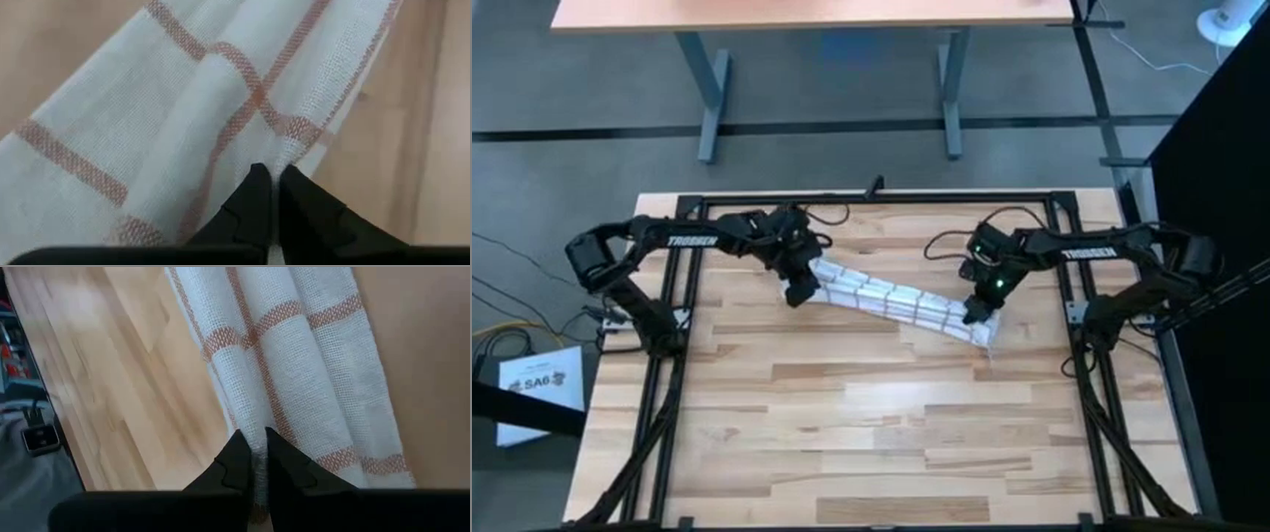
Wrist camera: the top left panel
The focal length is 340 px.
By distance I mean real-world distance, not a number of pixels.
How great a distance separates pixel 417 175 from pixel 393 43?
0.234 ft

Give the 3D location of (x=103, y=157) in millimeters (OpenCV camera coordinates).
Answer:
(-47, 9, 122)

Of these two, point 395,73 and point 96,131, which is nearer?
point 96,131

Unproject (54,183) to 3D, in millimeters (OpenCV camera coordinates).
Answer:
(-64, 18, 120)

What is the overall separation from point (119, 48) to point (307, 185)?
0.086 m

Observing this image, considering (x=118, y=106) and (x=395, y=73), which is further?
(x=395, y=73)

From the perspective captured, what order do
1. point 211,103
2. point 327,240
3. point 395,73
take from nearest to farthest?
point 327,240, point 211,103, point 395,73

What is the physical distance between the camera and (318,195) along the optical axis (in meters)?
0.082

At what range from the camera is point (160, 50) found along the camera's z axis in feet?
0.423

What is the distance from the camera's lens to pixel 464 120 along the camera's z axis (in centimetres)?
18.4

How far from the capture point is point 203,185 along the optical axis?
116 millimetres

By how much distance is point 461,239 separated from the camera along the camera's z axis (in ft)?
0.569

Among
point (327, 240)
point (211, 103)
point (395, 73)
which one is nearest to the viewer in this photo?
point (327, 240)

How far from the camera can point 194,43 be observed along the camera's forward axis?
131 millimetres

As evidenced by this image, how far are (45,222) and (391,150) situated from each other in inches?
6.10

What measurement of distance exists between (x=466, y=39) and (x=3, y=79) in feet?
0.771

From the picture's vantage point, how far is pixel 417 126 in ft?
0.571

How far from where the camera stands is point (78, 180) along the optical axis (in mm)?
120

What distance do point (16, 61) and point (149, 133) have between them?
5.6 centimetres

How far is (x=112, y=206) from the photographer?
0.121 m

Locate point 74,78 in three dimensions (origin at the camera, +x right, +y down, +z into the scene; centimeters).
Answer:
(-5.8, -2.0, 12.3)
